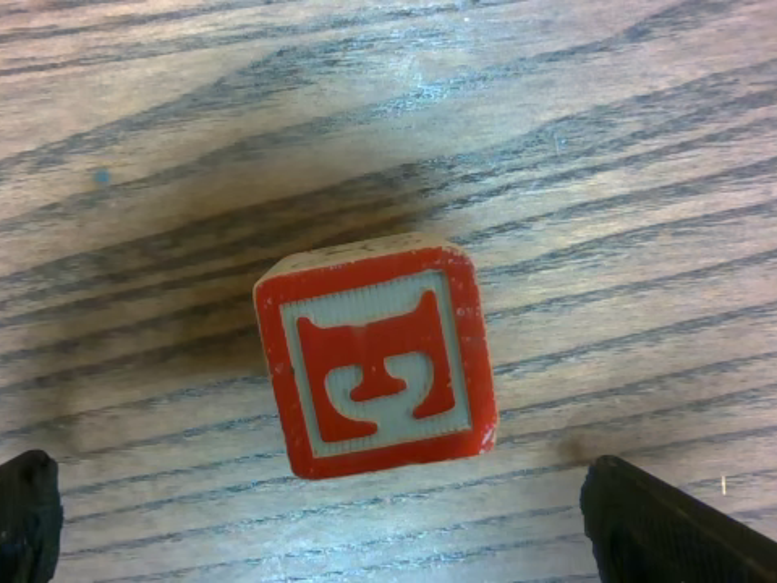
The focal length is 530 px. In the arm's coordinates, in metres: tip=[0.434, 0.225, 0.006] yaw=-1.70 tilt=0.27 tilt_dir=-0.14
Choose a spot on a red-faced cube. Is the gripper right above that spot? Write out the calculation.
Red-faced cube: pixel (374, 360)
Where the gripper would land: (332, 452)
Error right in the picture ~ 0.006 m
Error up in the picture ~ 0.028 m
Picture right, in the arm's axes = (cos(yaw), sin(yaw)) = (cos(-1.70), sin(-1.70)) = (-0.129, -0.992)
Picture up, in the arm's axes = (-sin(yaw), cos(yaw)) = (0.992, -0.129)
Move = error right * picture right + error up * picture up = 0.006 * (-0.129, -0.992) + 0.028 * (0.992, -0.129) = (0.027, -0.010) m
Target = tip + move = (0.434, 0.225) + (0.027, -0.010) = (0.461, 0.215) m
Length of the move = sqrt(0.027**2 + (-0.010)**2) = 0.029 m
Lined up (within 0.02 m)? 0.029 >= 0.02, so no
